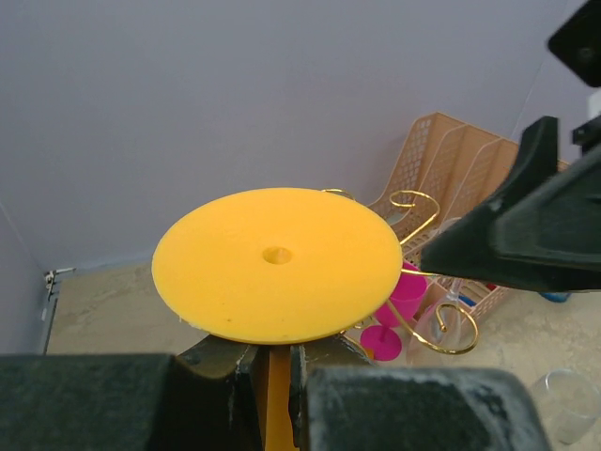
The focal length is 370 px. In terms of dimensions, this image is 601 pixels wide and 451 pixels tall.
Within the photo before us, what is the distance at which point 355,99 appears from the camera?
77.7cm

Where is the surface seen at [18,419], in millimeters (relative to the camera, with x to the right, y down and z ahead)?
(-23, 16, 30)

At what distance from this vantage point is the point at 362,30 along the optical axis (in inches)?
27.30

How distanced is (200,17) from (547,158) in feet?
1.917

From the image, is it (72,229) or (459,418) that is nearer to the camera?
(459,418)

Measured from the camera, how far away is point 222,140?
2.399 ft

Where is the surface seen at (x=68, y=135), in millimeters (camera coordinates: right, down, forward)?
(-414, -162, 631)

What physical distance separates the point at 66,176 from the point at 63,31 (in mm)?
249

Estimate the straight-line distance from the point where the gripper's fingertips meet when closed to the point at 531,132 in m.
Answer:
0.173

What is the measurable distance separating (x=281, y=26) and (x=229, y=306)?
66.7 centimetres

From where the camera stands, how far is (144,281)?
755 millimetres

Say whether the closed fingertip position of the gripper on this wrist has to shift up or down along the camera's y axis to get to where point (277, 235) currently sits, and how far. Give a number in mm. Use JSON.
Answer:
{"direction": "up", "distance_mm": 23}

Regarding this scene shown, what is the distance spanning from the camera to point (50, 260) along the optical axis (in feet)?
2.497

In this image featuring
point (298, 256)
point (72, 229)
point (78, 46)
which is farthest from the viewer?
point (72, 229)

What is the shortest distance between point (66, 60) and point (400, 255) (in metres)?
0.667

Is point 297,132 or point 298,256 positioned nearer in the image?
point 298,256

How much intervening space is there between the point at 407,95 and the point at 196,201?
0.523 m

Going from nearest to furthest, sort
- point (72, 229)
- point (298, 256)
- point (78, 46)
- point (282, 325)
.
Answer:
point (282, 325)
point (298, 256)
point (78, 46)
point (72, 229)

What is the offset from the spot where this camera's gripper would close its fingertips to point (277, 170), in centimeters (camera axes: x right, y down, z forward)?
(-5.4, -15.5, 67.0)

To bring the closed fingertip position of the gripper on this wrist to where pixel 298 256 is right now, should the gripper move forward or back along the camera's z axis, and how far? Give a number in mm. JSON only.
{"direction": "back", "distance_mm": 39}

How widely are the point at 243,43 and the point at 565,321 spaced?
808 millimetres

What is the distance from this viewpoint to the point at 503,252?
116mm

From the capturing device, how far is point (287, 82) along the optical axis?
70.6cm

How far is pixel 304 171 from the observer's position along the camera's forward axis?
0.844 m

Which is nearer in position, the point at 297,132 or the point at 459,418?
the point at 459,418

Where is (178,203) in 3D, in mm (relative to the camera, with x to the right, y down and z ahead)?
(-272, -54, 784)

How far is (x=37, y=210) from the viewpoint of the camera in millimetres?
690
